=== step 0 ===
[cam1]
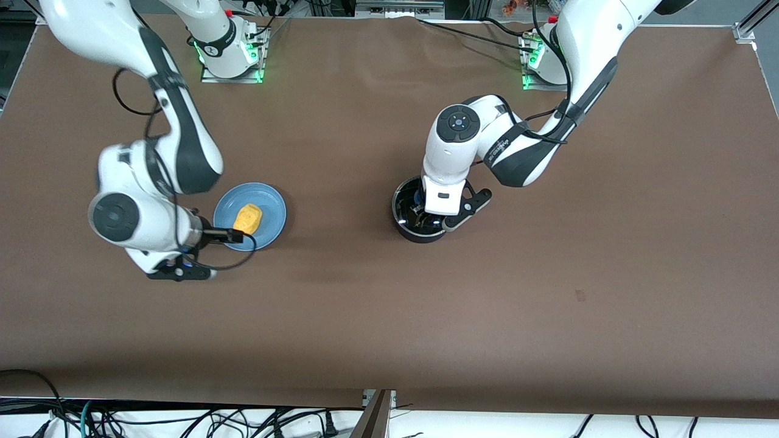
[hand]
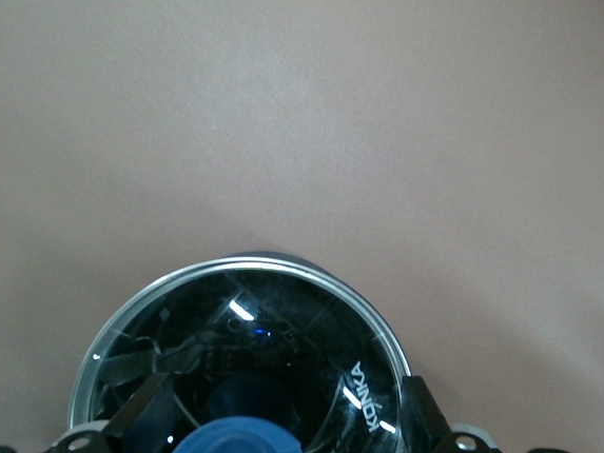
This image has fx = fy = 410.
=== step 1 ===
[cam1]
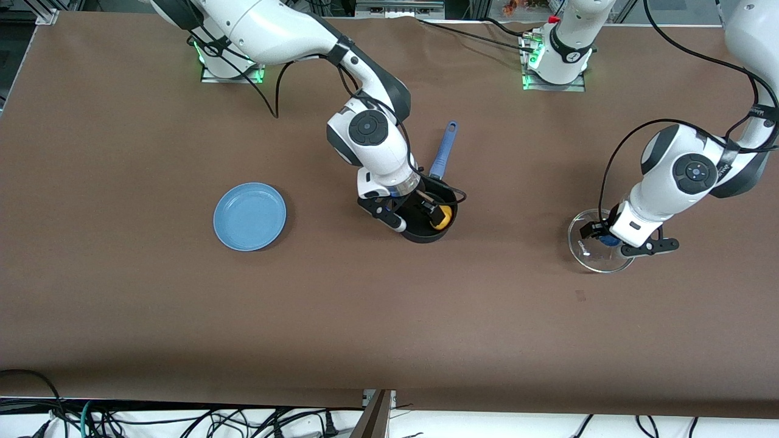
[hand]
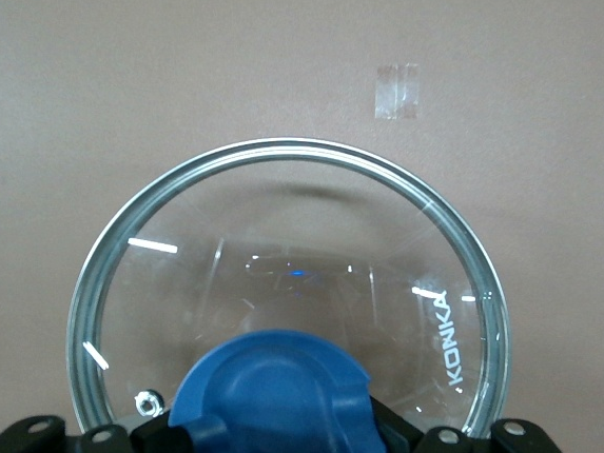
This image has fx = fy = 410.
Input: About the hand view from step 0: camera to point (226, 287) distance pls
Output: 22 cm.
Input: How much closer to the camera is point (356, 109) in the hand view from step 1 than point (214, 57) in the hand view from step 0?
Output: 5 cm.
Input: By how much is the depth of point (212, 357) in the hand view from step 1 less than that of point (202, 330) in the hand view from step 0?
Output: 10 cm.
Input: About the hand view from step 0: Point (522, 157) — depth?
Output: 29 cm.
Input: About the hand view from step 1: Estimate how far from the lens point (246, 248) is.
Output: 24 cm.
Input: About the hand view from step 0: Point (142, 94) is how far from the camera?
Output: 28 cm.
